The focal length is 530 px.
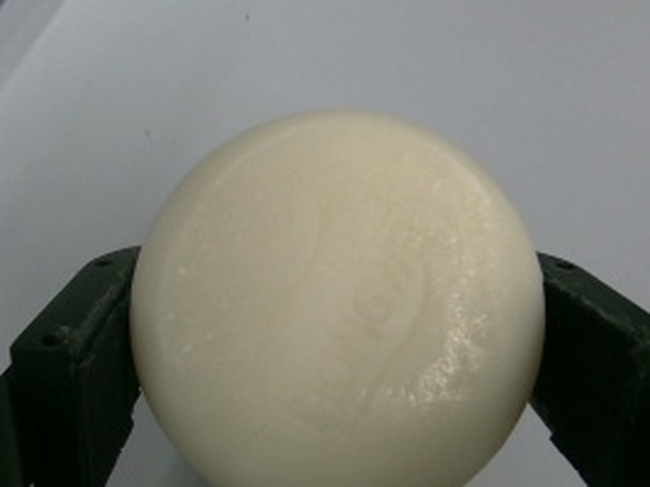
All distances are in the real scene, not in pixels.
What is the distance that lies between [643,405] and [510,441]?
83 millimetres

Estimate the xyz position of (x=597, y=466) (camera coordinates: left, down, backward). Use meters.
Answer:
(-0.038, 0.031, -0.077)

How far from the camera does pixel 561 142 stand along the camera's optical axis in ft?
0.590

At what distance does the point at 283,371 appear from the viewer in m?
0.072

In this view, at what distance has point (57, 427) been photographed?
0.064 metres

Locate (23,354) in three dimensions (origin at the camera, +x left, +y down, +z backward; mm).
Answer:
(37, 14, -62)

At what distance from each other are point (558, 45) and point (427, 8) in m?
0.049

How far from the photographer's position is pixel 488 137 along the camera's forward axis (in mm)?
176

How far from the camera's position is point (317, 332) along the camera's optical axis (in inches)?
2.87

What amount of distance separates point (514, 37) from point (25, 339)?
186mm

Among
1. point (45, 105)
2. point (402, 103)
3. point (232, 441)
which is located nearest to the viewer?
point (232, 441)

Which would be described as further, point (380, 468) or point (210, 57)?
point (210, 57)

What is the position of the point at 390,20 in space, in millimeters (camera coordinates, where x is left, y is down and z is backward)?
(-22, -77, -185)

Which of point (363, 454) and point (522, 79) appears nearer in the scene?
point (363, 454)

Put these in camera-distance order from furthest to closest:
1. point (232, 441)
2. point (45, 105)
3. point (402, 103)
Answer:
point (402, 103) > point (45, 105) > point (232, 441)

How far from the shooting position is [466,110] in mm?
178

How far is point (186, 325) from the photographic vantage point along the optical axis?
73mm

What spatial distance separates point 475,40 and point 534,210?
0.065 metres

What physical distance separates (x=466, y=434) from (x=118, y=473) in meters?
0.093

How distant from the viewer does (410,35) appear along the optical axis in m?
0.184

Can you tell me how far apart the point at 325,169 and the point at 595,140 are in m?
0.139

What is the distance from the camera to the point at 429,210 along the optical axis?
0.257ft
